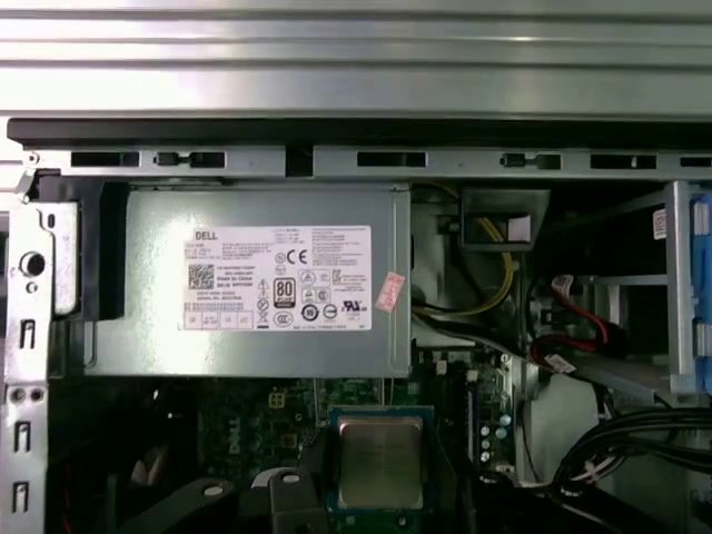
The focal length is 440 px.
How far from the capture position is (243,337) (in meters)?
0.180

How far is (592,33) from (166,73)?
0.541 ft

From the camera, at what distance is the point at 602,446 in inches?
10.30

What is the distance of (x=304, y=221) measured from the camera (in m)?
0.181

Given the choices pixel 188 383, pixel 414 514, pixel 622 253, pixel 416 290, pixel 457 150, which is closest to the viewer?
pixel 414 514

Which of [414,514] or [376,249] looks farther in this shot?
[376,249]

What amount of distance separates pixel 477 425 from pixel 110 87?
0.274 m

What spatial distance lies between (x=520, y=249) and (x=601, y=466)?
0.167 m

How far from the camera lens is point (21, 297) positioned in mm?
165

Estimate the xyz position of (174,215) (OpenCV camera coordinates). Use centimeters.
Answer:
(-7.5, -2.4, 18.1)

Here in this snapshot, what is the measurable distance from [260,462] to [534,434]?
20.5 centimetres

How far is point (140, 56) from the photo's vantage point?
0.543 feet

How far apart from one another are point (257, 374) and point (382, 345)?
52mm

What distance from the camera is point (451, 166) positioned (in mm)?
173

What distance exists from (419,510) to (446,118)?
14.2 cm

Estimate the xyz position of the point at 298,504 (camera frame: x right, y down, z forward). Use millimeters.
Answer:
(-12, 49, 92)

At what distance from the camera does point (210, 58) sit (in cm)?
16.6

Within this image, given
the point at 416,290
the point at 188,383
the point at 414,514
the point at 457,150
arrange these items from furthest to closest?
the point at 416,290
the point at 188,383
the point at 457,150
the point at 414,514

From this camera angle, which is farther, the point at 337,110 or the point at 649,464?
the point at 649,464

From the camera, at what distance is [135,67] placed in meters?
0.165

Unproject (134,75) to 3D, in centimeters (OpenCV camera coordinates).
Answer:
(-8.4, -7.5, 16.5)

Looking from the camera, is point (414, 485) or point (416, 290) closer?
point (414, 485)

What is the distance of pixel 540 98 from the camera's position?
167 millimetres
